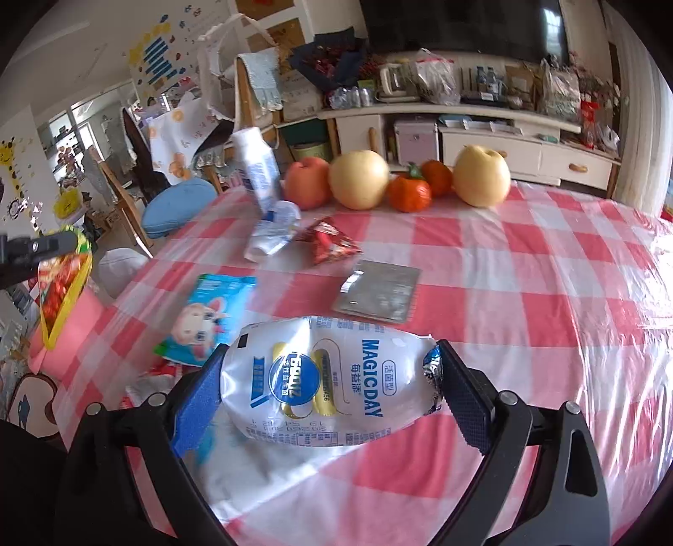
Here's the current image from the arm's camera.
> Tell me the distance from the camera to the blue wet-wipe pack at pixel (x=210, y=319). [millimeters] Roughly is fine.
210 millimetres
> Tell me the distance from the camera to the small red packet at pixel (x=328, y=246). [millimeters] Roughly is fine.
264 millimetres
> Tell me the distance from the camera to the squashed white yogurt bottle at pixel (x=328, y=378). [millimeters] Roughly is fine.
97 millimetres
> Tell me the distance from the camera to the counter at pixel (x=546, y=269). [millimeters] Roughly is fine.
197 millimetres
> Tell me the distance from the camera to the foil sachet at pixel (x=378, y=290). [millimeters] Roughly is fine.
214 millimetres
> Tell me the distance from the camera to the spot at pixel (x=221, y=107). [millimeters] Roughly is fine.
1085 millimetres
